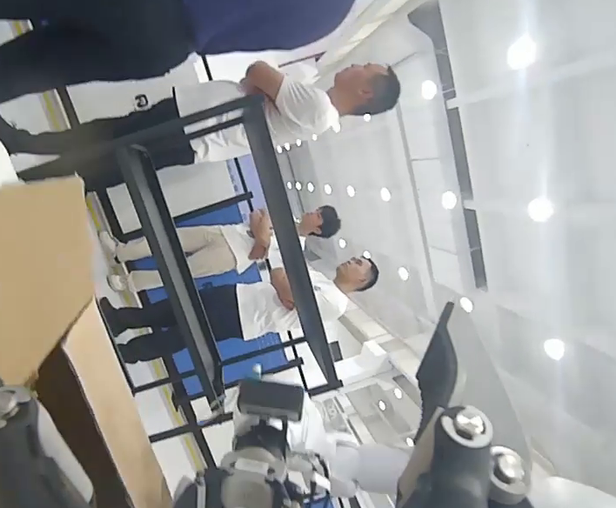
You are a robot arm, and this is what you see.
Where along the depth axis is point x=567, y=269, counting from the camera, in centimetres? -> 541.1
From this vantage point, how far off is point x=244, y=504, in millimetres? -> 400
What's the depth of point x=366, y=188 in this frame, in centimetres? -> 687.2
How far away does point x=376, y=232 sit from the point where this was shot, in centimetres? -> 702.2
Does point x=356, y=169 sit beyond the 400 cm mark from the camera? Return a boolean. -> true
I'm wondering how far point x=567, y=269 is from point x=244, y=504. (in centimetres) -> 592.3
